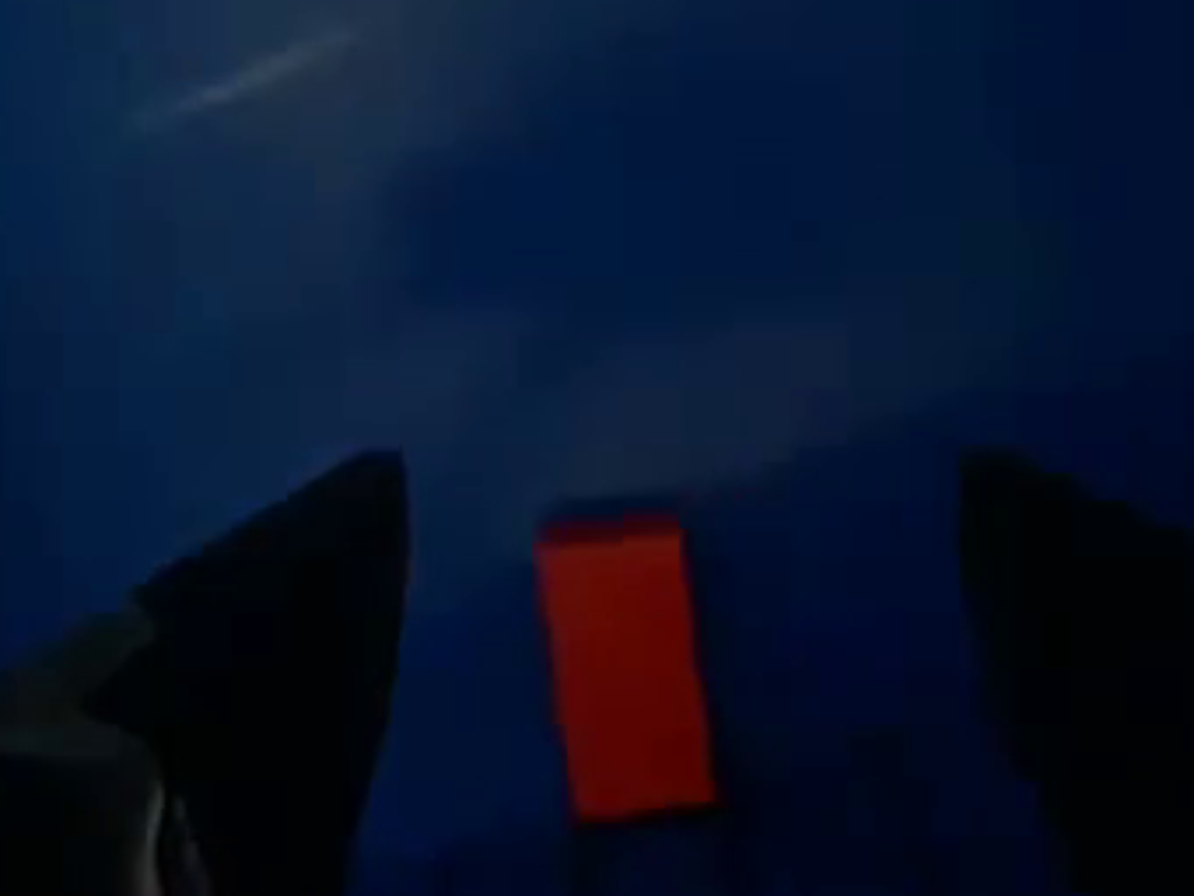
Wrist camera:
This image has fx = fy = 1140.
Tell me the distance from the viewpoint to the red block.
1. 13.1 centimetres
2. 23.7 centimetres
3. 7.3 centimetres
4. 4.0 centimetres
2

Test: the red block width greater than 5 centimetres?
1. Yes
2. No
2

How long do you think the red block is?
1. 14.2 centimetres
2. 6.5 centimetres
2

